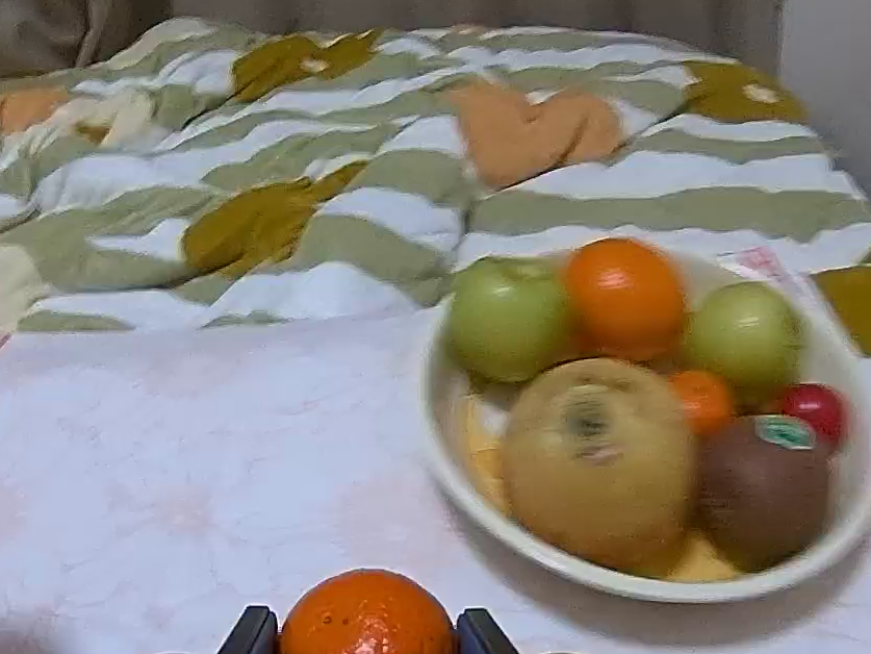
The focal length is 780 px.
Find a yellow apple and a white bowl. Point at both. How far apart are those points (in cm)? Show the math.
Yellow apple: at (601, 463), depth ~ 23.2 cm
White bowl: at (862, 489), depth ~ 24.9 cm
Gap across the image ~ 11.5 cm
Depth gap = 24.9 - 23.2 = 1.7 cm
Distance = sqrt(gap across the image**2 + depth gap**2) = sqrt(11.5**2 + 1.7**2) = 11.6 cm
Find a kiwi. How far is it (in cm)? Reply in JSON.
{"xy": [763, 479], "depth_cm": 24.4}
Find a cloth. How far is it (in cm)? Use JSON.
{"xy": [164, 469], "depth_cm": 33.0}
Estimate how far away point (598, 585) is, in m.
0.23
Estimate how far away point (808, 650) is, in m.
0.24
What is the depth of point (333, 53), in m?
1.11
